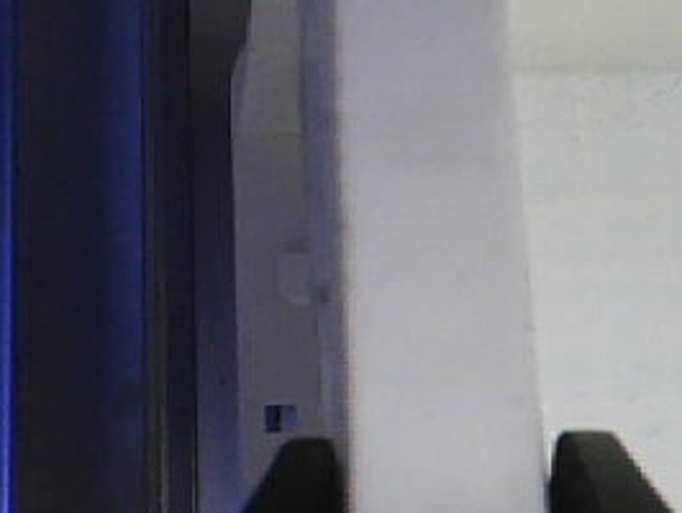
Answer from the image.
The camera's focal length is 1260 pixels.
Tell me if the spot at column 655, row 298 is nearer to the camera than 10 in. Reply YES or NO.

NO

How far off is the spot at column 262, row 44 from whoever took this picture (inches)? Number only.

10

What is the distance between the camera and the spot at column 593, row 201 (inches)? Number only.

14

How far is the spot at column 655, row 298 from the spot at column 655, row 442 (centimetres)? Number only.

4

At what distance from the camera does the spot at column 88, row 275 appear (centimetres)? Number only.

34

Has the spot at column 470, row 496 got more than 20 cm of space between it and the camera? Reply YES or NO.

NO

